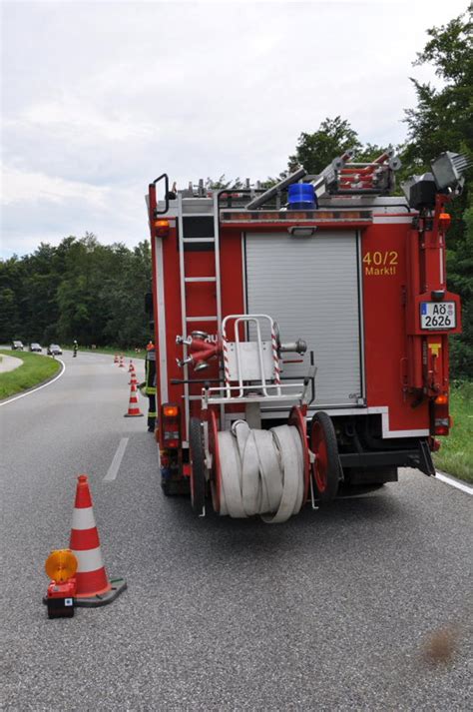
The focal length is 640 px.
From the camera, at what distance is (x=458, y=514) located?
5.80m

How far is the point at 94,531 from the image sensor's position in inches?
168

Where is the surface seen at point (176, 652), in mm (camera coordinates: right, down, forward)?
(-323, 1586, 3422)

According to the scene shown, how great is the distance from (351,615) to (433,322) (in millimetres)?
2655

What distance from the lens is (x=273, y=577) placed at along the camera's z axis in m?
4.49

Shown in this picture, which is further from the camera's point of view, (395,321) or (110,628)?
(395,321)

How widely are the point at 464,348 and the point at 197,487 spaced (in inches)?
634

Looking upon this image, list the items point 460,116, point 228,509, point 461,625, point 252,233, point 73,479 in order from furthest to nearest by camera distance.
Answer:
point 460,116 → point 73,479 → point 252,233 → point 228,509 → point 461,625

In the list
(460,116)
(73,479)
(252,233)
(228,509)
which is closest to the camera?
(228,509)

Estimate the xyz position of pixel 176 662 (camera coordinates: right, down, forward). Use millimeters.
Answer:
(-313, 1590, 3318)

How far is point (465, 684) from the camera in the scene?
120 inches

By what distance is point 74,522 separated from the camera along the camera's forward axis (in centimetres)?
426

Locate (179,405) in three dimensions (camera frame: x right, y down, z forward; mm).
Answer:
(-491, 427, 5469)

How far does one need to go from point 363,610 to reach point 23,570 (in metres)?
2.51

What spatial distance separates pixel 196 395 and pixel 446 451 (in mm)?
4325

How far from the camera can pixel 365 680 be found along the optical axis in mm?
3105

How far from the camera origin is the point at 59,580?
399cm

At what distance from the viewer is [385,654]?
11.0 ft

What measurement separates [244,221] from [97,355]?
63895 mm

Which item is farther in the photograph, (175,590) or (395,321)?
(395,321)

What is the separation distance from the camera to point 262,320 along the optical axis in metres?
5.52

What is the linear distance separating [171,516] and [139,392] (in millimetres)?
14069

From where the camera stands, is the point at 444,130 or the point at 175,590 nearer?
the point at 175,590
